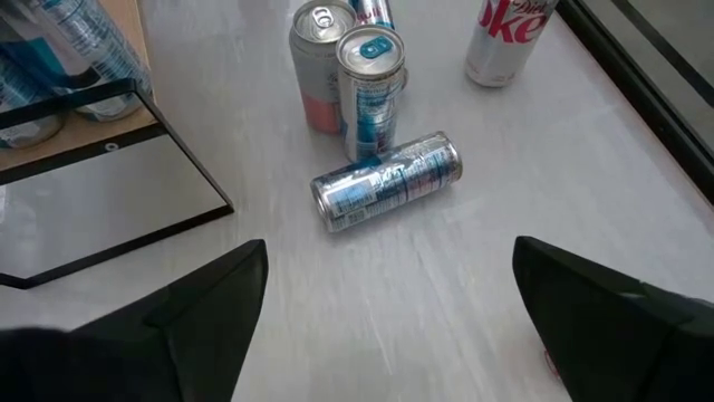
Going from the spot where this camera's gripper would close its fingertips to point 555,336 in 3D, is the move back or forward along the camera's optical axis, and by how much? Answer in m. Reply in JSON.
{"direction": "back", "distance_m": 0.020}

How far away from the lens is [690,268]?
1.078ft

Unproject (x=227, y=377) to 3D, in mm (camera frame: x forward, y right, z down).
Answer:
(81, -29, 40)

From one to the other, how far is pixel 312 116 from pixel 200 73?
0.557ft

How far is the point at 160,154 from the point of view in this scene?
25.6cm

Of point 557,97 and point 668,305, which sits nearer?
point 668,305

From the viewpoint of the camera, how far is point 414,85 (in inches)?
16.63

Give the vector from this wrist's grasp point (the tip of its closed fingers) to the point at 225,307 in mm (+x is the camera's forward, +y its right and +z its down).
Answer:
(-32, -39, 4)

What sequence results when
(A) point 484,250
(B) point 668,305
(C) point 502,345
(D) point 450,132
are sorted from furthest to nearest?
(D) point 450,132
(A) point 484,250
(C) point 502,345
(B) point 668,305

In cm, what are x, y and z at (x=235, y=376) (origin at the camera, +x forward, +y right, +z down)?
(8.6, -2.9, 4.2)

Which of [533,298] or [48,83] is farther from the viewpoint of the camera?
[48,83]

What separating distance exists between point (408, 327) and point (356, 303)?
0.164 feet

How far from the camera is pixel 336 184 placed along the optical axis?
311mm

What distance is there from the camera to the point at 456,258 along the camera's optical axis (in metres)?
0.337

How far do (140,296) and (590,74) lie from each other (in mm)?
541

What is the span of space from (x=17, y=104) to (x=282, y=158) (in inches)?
8.59

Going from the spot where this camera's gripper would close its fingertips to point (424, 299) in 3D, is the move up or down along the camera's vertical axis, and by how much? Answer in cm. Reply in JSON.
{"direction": "down", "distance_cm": 7.0}

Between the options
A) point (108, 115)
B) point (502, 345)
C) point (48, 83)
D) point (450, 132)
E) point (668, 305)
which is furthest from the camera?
point (450, 132)

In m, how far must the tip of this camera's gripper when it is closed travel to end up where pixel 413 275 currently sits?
0.231

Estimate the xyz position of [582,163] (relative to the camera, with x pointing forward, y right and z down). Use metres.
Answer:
(0.376, 0.237, -0.039)

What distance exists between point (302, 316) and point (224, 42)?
35.3 centimetres

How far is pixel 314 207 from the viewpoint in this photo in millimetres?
361

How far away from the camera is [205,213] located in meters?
0.351

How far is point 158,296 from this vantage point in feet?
0.225

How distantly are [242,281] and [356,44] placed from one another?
0.760 ft

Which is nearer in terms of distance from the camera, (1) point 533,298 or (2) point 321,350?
(1) point 533,298

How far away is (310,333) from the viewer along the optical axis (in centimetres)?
31.2
